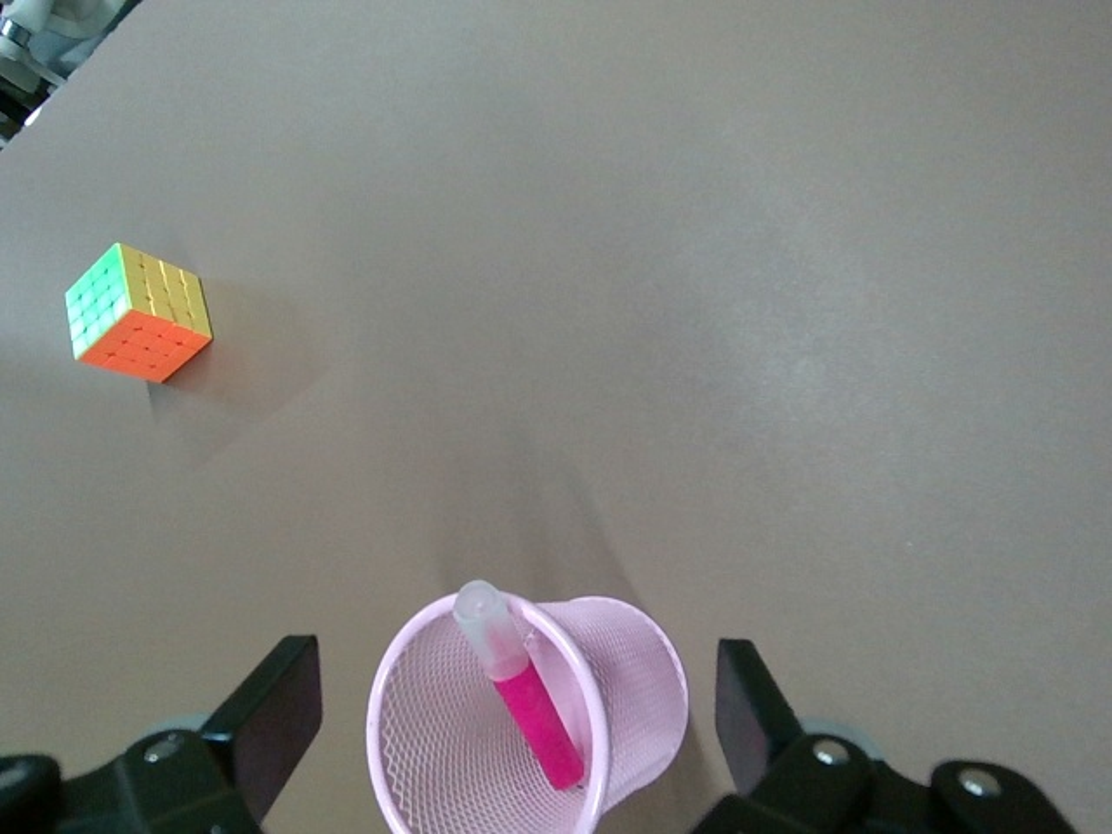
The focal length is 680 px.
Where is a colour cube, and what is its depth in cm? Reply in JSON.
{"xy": [139, 311], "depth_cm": 42.1}
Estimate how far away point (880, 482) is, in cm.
26.2
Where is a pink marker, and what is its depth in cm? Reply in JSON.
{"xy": [530, 713], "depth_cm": 23.8}
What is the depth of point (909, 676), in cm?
24.4
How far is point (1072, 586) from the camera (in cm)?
22.8
